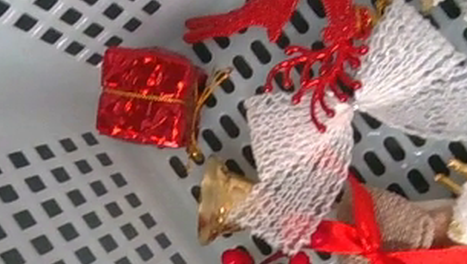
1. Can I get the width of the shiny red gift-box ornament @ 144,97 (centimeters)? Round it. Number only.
4
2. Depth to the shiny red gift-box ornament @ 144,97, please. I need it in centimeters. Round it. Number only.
22
